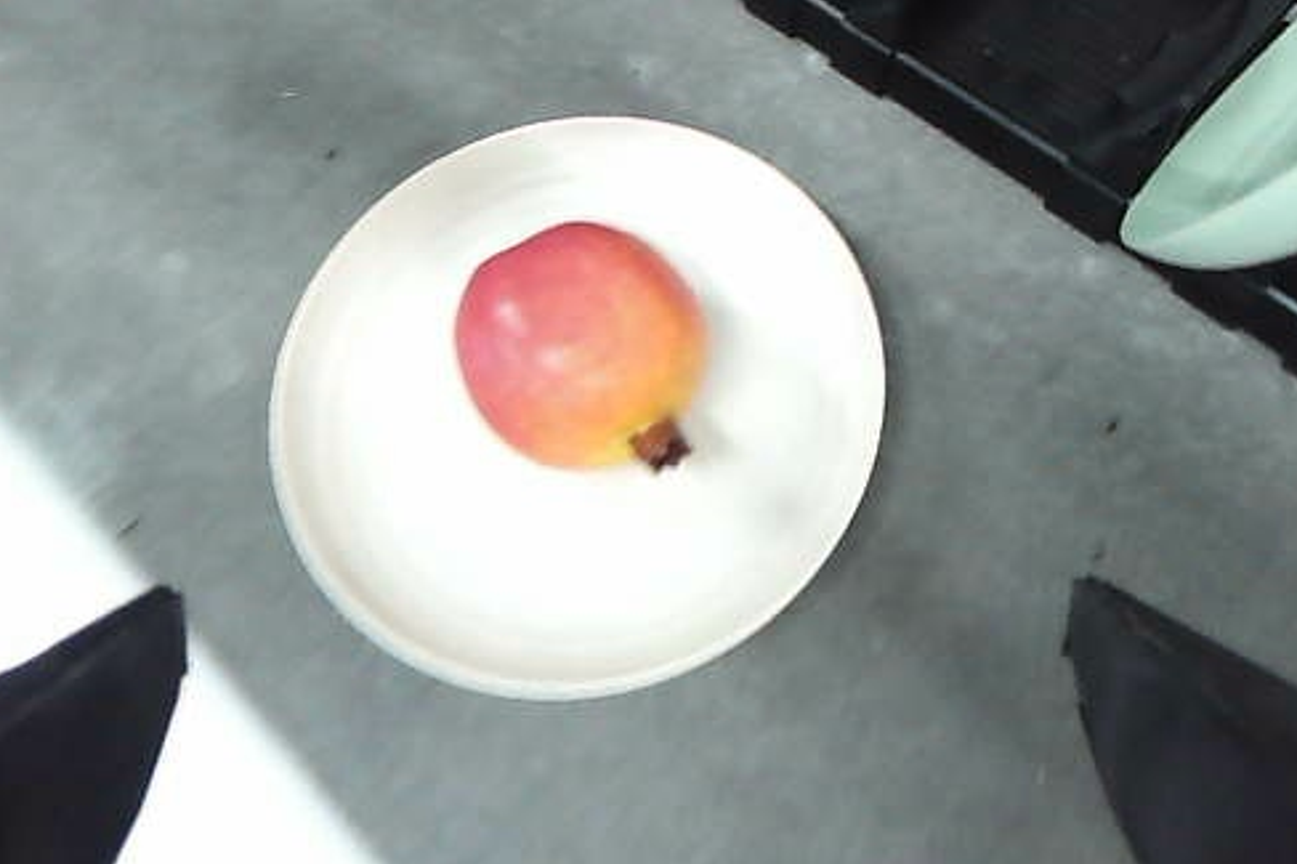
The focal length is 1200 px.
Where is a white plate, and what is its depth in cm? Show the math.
Position in the image: (519, 578)
Edge pixels: (272, 408), (881, 408)
Span in the image = 881 - 272 = 609 px
Actual span ≈ 20.0 cm
Distance from the camera = focal length · actual span / span in the image = 1200 · 20.0 / 609 = 39.4 cm
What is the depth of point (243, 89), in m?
0.492
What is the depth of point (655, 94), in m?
0.463
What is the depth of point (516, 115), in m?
0.469
